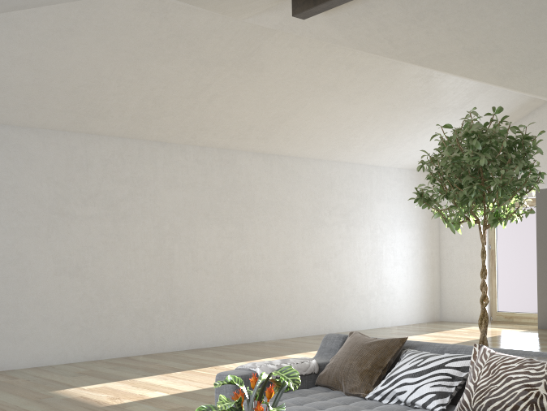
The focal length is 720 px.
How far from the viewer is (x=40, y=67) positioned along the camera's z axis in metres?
7.85

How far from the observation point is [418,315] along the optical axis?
12681mm

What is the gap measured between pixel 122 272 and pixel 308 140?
3.35m

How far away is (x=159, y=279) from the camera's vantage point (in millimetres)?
9643

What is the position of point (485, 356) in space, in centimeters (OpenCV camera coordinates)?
(98, 69, 320)

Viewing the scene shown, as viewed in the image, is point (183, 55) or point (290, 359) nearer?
point (290, 359)

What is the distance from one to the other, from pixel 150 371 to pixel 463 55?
15.3 ft

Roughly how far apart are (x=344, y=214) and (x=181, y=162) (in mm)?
3037

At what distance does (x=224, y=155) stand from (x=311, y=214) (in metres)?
1.76

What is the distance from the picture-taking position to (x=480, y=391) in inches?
120

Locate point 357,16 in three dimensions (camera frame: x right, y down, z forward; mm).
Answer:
(819, -1812, 7106)

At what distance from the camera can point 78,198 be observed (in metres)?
9.09

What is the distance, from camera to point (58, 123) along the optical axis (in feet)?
29.2

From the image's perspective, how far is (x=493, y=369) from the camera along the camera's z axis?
309 centimetres

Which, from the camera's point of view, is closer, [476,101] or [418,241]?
[476,101]

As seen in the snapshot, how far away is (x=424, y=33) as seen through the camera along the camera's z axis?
701 centimetres

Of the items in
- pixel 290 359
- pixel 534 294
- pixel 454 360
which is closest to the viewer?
pixel 454 360

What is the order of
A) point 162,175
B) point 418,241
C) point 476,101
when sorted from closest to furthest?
point 162,175
point 476,101
point 418,241

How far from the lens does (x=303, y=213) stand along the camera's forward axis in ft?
36.8

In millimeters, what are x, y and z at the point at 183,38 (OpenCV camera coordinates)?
(-918, -1731, 7917)

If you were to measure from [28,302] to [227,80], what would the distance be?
3.46m

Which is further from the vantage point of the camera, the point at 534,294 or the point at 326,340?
the point at 534,294

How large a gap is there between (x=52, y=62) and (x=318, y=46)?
114 inches
